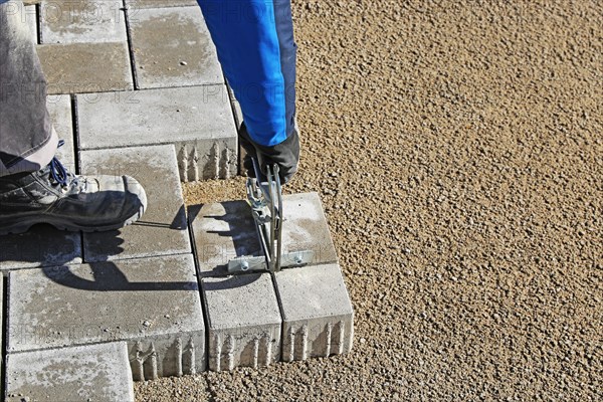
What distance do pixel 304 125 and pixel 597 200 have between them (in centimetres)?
137

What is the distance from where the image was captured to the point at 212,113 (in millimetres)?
4379

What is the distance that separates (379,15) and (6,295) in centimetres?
265

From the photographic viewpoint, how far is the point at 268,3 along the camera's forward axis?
9.21 ft

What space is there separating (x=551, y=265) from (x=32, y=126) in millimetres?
2118

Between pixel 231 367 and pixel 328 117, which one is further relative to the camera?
pixel 328 117

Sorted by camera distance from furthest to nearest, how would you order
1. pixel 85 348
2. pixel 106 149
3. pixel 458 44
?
1. pixel 458 44
2. pixel 106 149
3. pixel 85 348

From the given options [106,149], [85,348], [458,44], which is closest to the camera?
[85,348]

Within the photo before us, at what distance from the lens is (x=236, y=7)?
109 inches

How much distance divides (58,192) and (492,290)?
1732 millimetres

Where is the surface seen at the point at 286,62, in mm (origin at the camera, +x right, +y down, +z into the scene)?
(-44, -416, 3008)

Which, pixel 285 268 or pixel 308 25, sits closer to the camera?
pixel 285 268

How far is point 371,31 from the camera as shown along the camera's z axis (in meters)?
5.24

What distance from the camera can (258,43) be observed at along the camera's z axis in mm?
2867

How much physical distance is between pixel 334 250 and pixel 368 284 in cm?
26

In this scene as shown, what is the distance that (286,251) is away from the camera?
3.78 meters

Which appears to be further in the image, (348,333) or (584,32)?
(584,32)

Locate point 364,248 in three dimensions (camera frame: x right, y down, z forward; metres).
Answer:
(0.26, 0.20, 4.11)

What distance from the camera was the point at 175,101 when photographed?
4.43 metres

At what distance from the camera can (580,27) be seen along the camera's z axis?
541 centimetres

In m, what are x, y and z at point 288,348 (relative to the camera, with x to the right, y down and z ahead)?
(-0.05, 0.54, 3.66)

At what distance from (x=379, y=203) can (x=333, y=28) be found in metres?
1.33

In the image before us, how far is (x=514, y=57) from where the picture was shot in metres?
5.16
